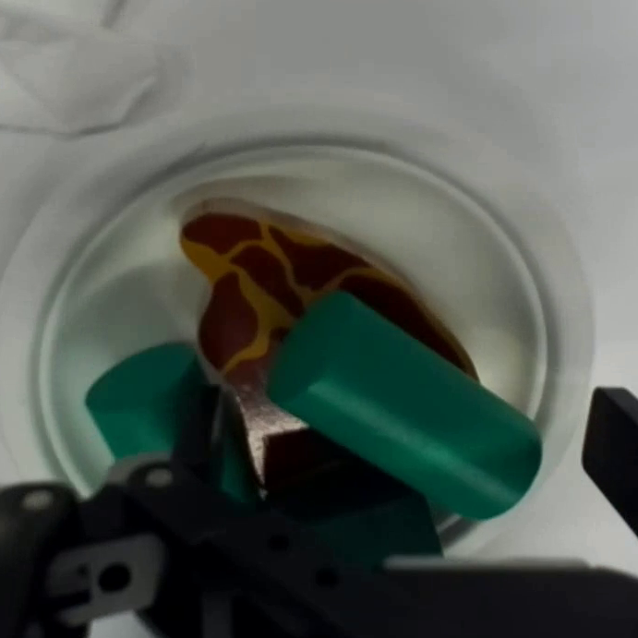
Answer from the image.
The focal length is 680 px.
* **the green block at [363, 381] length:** 6.4 cm
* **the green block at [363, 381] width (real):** 2.8 cm
